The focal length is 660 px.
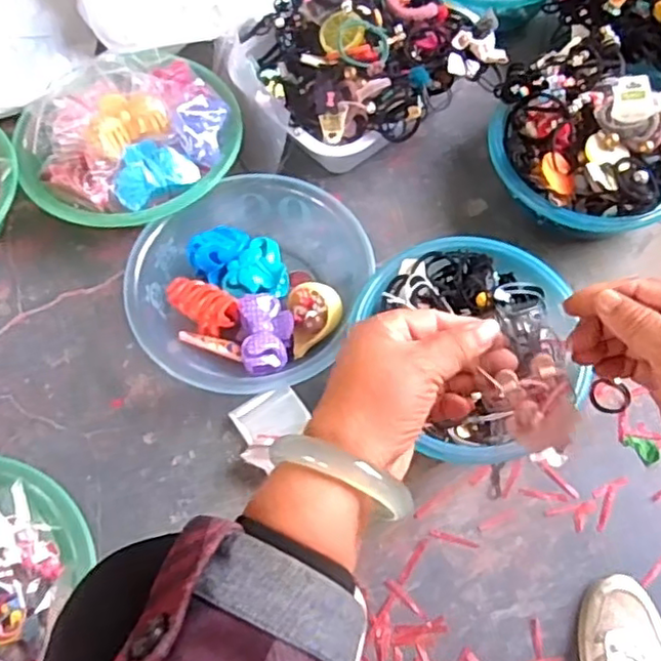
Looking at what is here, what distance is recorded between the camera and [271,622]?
28.2cm

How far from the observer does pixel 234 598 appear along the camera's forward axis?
11.23 inches

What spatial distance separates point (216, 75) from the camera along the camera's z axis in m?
0.779

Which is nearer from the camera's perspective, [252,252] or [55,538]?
[55,538]

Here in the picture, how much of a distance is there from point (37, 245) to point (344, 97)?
377mm

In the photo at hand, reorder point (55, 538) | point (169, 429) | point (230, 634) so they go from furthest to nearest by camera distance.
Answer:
point (169, 429), point (55, 538), point (230, 634)

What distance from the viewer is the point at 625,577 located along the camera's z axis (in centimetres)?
73.2

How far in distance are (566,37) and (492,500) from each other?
0.576 meters

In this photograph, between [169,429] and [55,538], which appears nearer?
[55,538]

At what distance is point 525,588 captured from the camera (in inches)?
30.17

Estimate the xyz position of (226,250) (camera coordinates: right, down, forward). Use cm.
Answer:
(-10.6, -8.4, 70.0)

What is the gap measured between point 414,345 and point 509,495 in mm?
538

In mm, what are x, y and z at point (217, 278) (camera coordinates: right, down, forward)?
(-116, -56, 706)

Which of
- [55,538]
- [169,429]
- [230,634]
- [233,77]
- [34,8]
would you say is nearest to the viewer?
[230,634]

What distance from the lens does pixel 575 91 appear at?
2.257 ft

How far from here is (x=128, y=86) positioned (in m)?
0.751

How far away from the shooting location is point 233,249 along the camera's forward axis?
0.706m

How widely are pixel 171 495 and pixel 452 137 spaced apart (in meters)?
0.528

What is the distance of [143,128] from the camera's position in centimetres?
70.1

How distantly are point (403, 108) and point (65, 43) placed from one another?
0.477m

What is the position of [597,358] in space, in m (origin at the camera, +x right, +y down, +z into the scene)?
(0.156, 0.016, 0.376)

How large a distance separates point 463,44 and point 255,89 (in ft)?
0.791

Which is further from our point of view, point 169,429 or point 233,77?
point 233,77
